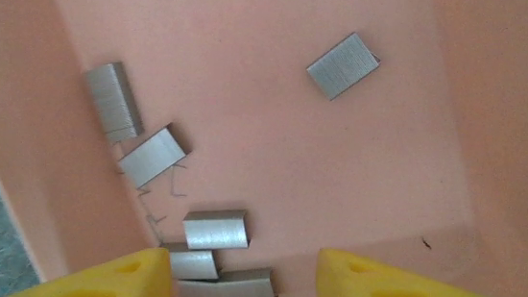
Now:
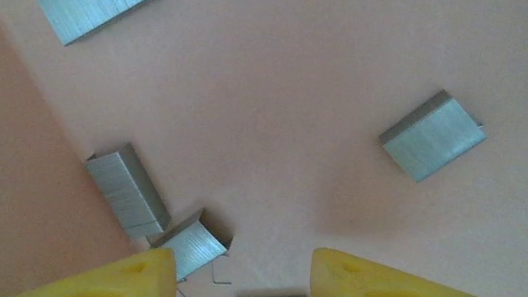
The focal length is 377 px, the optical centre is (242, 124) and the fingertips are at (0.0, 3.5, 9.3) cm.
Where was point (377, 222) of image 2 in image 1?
[303, 140]
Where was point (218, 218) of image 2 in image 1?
[181, 130]
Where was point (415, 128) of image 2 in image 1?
[330, 57]
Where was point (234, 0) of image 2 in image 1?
out of view
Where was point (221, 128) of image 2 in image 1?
[191, 53]
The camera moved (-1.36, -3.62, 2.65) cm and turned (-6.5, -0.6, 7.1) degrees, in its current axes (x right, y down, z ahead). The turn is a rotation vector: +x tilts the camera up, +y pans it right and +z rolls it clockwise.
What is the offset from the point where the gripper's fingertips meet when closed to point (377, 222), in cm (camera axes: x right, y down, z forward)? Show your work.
In image 1: (303, 140)
Lens distortion: small
With the camera's turn undone = (303, 140) rotated by (6.5, 0.6, -7.1) degrees = (306, 89)
Parallax in y = 89 - 222 = -133 px
Pixels from centre = 89 - 124 = -35 px
Depth = (focal length * move down - pixels from centre * move ahead) / parallax = (377 * (-3.62) - (-35) * 2.65) / (-133) = (-1364.74 - (-92.75)) / (-133) = -1271.99 / (-133) = 9.6 cm
Right of the camera = (x - centre x) * depth / focal length = (377 - 242) * 9.6 / 377 = 3.4 cm
Down from the camera = (y - centre y) * depth / focal length = (222 - 124) * 9.6 / 377 = 2.5 cm
From the fingertips = (right, down, depth) - fingertips = (3.4, 2.5, 9.6) - (0.0, 3.5, 9.3) = (3.4, -1.0, 0.3) cm
Between the fingers? maybe
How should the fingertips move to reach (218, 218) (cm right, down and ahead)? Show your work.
In image 1: (181, 130)
Lens distortion: small
With the camera's turn undone = (181, 130) rotated by (6.5, 0.6, -7.1) degrees = (183, 95)
Parallax in y = 95 - 218 = -123 px
Pixels from centre = 95 - 124 = -29 px
Depth = (focal length * move down - pixels from centre * move ahead) / parallax = (377 * (-3.62) - (-29) * 2.65) / (-123) = (-1364.74 - (-76.85)) / (-123) = -1287.89 / (-123) = 10.5 cm
Right of the camera = (x - centre x) * depth / focal length = (218 - 242) * 10.5 / 377 = -0.7 cm
Down from the camera = (y - centre y) * depth / focal length = (218 - 124) * 10.5 / 377 = 2.6 cm
From the fingertips = (right, down, depth) - fingertips = (-0.7, 2.6, 10.5) - (0.0, 3.5, 9.3) = (-0.7, -0.9, 1.2) cm
Between the fingers? maybe
